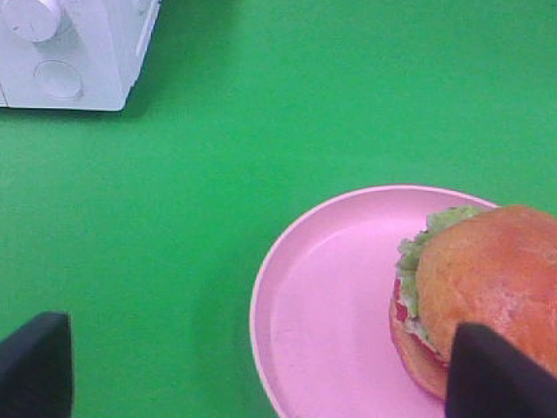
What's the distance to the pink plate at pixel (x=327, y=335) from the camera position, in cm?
approximately 39.8 cm
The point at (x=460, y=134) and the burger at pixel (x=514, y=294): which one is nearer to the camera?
the burger at pixel (x=514, y=294)
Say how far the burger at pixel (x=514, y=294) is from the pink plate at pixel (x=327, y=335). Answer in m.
approximately 0.120 m
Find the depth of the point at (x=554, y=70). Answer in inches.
approximately 22.9 in
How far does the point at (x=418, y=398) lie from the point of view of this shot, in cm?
approximately 37.3 cm
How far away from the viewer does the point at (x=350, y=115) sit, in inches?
approximately 21.3 in
